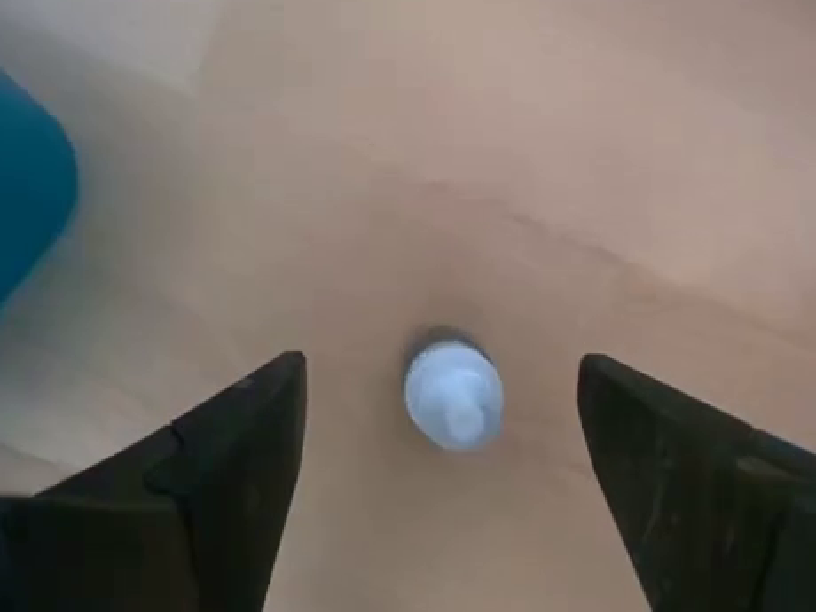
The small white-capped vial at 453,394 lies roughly 0.1 cm from the fingertips.
